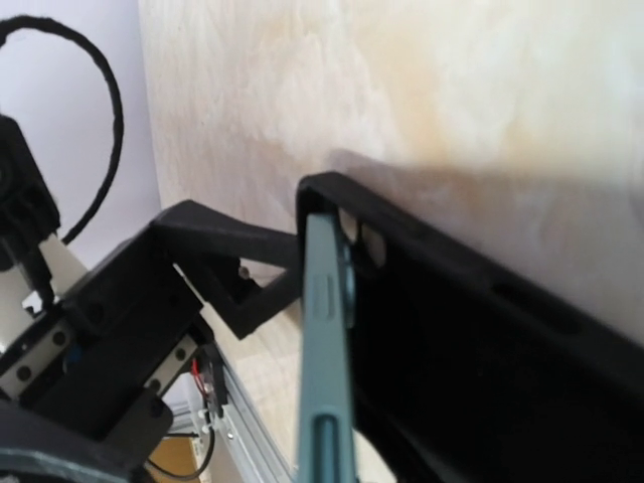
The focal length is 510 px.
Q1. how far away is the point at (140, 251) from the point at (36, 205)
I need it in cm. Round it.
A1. 5

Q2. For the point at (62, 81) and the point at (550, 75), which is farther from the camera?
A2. point at (62, 81)

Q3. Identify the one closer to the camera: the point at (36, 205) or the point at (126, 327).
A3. point at (36, 205)

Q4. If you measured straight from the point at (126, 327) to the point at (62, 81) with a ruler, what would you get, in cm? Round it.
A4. 51

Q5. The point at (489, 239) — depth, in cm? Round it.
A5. 10

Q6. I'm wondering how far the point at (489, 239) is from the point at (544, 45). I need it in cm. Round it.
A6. 4

